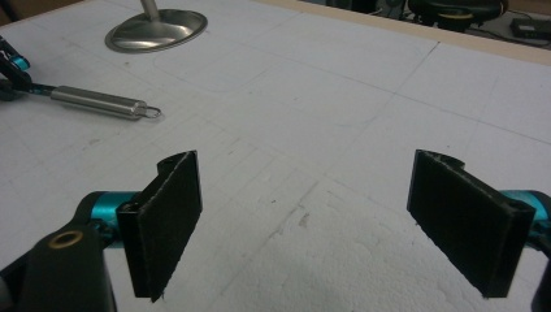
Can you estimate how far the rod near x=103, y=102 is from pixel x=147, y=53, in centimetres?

12.7 cm.

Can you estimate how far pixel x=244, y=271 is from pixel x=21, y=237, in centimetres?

15.3 cm.

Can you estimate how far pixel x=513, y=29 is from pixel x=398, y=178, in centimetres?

177.7 cm.

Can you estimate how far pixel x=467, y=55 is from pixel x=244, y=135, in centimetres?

25.7 cm.

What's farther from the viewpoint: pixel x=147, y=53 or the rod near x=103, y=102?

Pixel x=147, y=53.

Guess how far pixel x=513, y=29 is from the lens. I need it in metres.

1.409 m.

